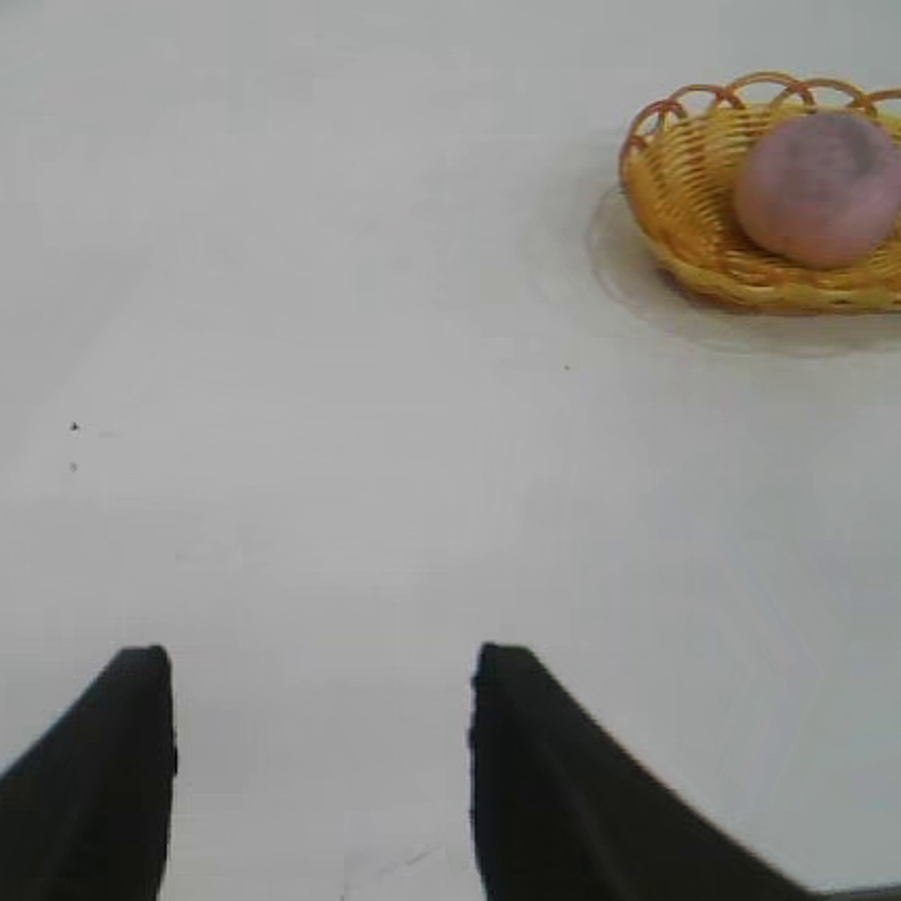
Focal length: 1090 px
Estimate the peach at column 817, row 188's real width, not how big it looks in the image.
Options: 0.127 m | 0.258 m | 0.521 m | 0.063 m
0.063 m

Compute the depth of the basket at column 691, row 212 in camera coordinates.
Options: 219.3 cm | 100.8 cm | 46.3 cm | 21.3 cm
46.3 cm

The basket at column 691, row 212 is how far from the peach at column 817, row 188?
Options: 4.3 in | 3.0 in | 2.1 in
2.1 in

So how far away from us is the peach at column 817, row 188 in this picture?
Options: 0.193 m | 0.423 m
0.423 m

